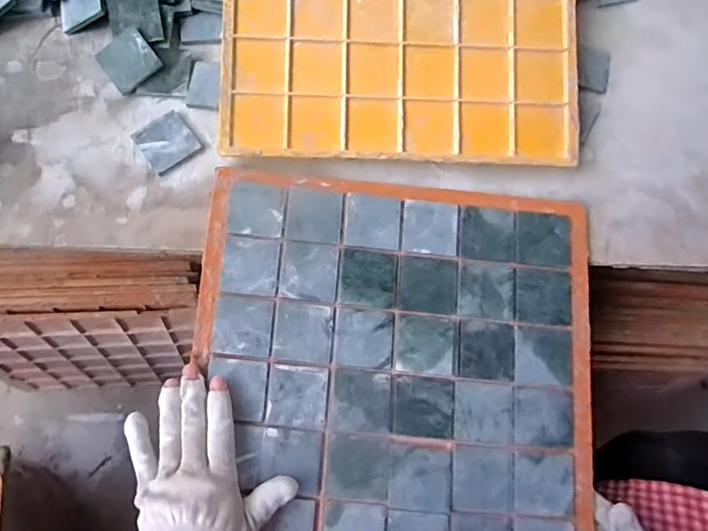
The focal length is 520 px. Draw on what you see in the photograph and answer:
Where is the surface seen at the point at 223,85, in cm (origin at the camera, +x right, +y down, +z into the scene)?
(-11.9, -16.2, 44.8)

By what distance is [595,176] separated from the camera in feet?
1.682

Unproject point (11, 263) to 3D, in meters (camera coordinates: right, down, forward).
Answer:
(-0.385, -0.002, 0.535)

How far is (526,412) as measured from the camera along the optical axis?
0.457 m

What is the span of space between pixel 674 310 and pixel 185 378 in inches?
22.57

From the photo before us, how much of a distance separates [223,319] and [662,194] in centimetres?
42.7

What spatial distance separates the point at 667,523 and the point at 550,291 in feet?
0.713

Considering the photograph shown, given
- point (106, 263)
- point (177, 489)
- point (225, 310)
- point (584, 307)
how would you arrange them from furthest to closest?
point (106, 263) → point (584, 307) → point (225, 310) → point (177, 489)

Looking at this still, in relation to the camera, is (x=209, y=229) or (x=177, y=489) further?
(x=209, y=229)

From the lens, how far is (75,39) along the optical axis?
47.0cm

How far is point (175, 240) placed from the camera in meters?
0.446

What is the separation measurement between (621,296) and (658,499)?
0.236m

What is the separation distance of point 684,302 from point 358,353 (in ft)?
1.468

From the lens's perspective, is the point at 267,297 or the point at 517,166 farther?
the point at 517,166

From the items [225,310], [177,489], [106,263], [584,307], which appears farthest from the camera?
[106,263]

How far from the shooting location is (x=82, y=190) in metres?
0.438

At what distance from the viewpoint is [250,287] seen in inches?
17.19

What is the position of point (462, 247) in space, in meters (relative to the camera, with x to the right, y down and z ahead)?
(0.092, -0.017, 0.469)

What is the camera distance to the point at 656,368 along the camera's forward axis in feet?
2.178

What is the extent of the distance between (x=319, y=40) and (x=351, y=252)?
19.4 centimetres

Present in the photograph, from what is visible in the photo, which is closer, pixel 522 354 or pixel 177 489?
pixel 177 489

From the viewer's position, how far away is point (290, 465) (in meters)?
0.419

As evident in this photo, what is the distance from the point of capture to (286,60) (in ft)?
1.491
